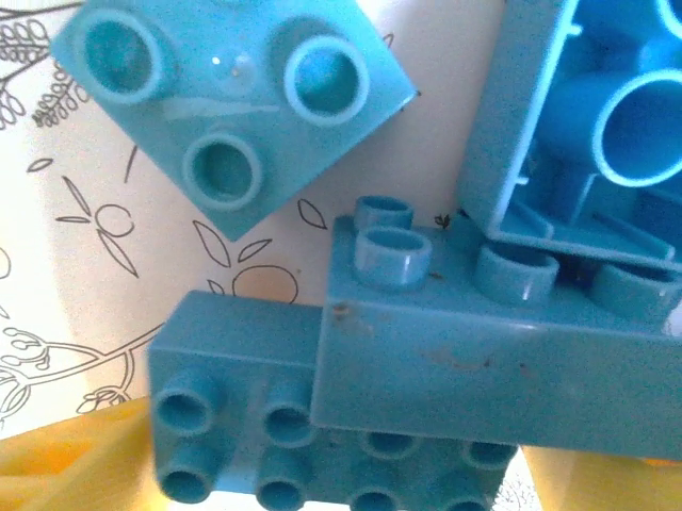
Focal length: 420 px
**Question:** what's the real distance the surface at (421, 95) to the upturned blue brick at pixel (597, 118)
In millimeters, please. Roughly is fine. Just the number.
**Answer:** 28

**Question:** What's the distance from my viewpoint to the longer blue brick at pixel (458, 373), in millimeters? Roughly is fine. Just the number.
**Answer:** 50

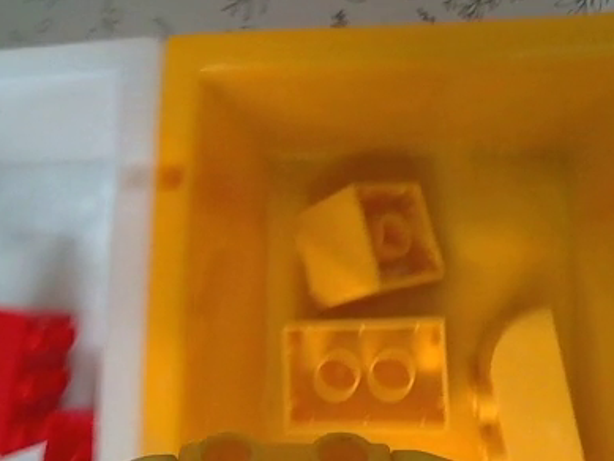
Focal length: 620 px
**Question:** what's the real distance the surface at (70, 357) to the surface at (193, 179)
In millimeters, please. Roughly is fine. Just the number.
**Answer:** 112

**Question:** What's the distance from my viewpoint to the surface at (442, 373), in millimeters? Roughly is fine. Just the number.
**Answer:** 180

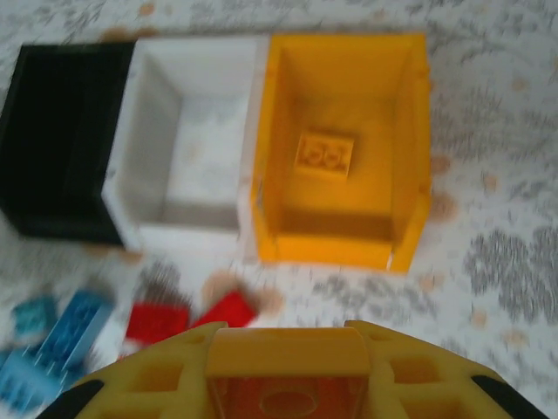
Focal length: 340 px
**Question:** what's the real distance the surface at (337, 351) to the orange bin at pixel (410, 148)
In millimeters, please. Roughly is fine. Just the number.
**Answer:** 224

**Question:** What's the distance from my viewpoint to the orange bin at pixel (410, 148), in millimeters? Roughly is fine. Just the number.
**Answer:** 261

